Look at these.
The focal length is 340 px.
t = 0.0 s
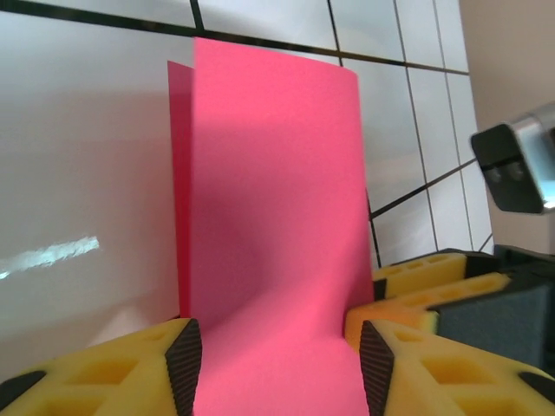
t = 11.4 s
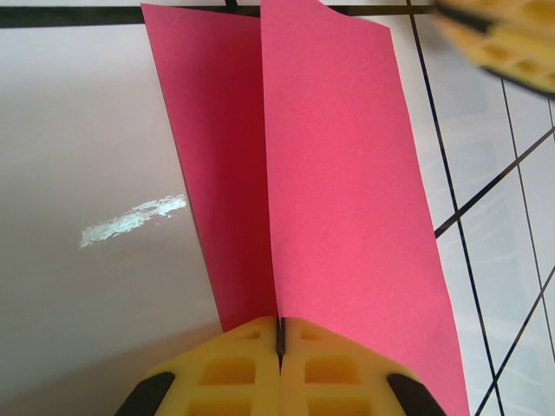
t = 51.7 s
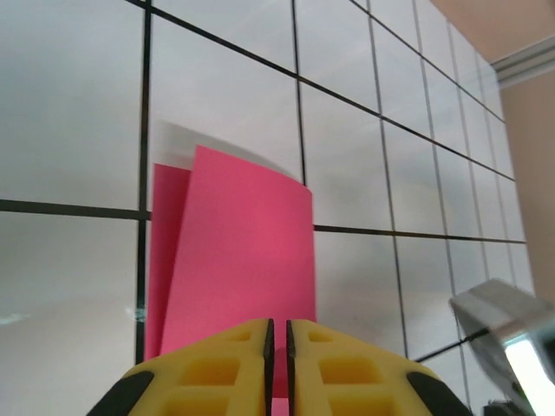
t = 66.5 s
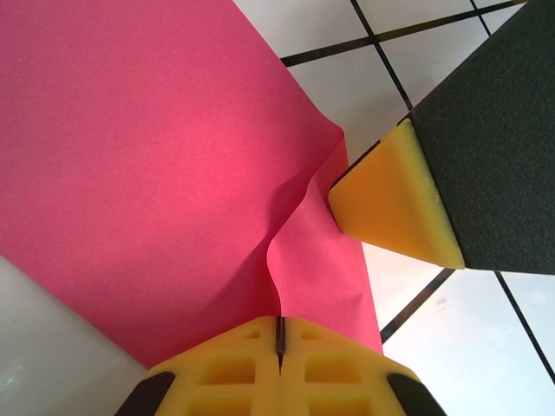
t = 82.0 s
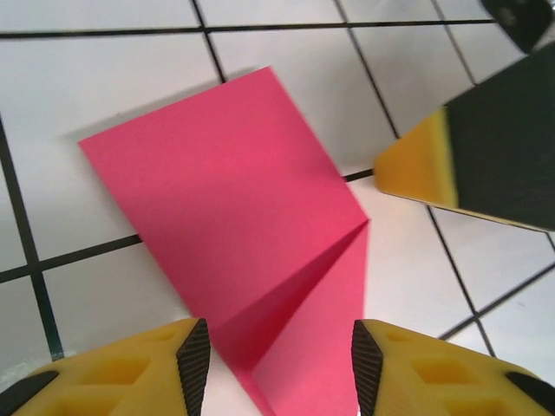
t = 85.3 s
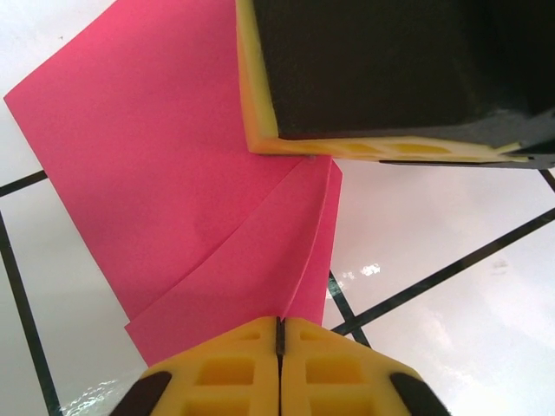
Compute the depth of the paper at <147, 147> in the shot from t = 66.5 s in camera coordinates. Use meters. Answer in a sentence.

From the look of it, the paper at <147, 147> in the shot from t = 66.5 s is 0.095 m from the camera.

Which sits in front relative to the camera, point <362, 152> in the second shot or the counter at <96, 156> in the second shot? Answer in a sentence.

Checking point <362, 152> in the second shot against the counter at <96, 156> in the second shot, the one with less depth is the counter at <96, 156> in the second shot.

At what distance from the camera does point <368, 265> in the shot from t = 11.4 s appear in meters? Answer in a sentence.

Along the camera's viewing axis, point <368, 265> in the shot from t = 11.4 s is 0.121 m out.

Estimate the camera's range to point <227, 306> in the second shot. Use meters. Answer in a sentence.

Relative to the camera, point <227, 306> in the second shot sits at a depth of 0.089 m.

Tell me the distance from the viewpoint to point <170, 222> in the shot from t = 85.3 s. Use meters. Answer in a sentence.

Point <170, 222> in the shot from t = 85.3 s lies at roughly 0.125 m from the camera.

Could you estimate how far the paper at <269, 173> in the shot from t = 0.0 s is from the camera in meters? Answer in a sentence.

The camera is separated from the paper at <269, 173> in the shot from t = 0.0 s by 0.118 m.

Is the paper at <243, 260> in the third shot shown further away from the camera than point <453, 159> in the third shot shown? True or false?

false

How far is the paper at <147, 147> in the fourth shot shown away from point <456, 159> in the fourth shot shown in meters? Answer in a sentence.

From the paper at <147, 147> in the fourth shot shown to point <456, 159> in the fourth shot shown it is 0.077 m.

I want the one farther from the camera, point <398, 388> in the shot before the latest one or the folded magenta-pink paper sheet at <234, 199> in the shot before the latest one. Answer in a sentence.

Of point <398, 388> in the shot before the latest one and the folded magenta-pink paper sheet at <234, 199> in the shot before the latest one, the more remote from the camera is the folded magenta-pink paper sheet at <234, 199> in the shot before the latest one.

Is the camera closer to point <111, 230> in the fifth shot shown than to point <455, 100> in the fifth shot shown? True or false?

false

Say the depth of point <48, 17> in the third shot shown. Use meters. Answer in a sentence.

From the lens, point <48, 17> in the third shot shown is about 0.132 m away.

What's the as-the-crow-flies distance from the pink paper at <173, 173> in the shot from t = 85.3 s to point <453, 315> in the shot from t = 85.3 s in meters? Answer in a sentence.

The 3D distance between the pink paper at <173, 173> in the shot from t = 85.3 s and point <453, 315> in the shot from t = 85.3 s comes to 0.115 m.

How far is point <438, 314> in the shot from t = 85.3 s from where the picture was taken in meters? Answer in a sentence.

The z-distance from the camera to point <438, 314> in the shot from t = 85.3 s is 0.122 m.

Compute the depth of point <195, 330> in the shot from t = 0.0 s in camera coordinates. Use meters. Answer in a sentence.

Point <195, 330> in the shot from t = 0.0 s appears at a camera distance of 0.090 m.

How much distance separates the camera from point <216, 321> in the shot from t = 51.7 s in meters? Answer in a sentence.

The range from the camera to point <216, 321> in the shot from t = 51.7 s is 0.157 m.

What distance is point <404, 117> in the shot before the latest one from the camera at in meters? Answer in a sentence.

The depth of point <404, 117> in the shot before the latest one is 0.223 m.

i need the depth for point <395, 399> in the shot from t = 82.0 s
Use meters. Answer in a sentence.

The depth of point <395, 399> in the shot from t = 82.0 s is 0.063 m.

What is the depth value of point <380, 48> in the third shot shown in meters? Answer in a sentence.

The distance between the camera and point <380, 48> in the third shot shown comes out to 0.312 m.

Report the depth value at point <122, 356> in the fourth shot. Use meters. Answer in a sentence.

The depth of point <122, 356> in the fourth shot is 0.081 m.

